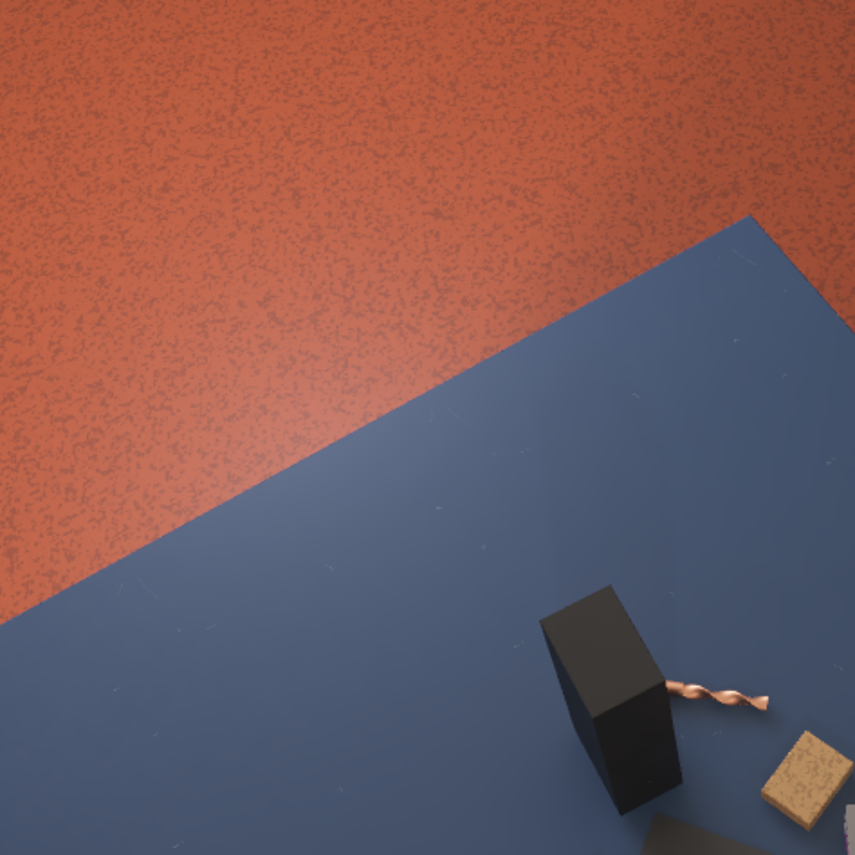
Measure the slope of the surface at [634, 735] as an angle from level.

90°

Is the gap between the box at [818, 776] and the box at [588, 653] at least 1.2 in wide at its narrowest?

yes

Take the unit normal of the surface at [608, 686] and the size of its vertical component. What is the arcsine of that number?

90°

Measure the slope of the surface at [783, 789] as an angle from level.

1°

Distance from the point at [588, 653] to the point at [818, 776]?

8.8 in

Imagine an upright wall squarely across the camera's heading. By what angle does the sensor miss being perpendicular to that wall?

33°

